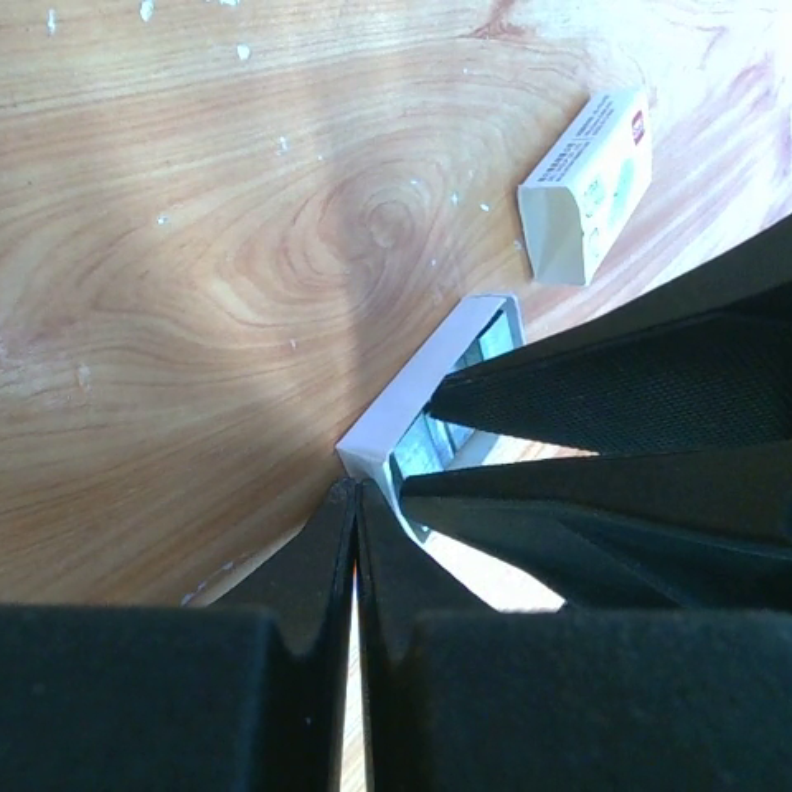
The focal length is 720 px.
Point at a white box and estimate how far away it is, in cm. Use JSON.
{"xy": [583, 188], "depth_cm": 18.1}
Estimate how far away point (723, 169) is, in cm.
33.8
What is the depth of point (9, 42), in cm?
8.6
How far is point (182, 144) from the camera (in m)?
0.108
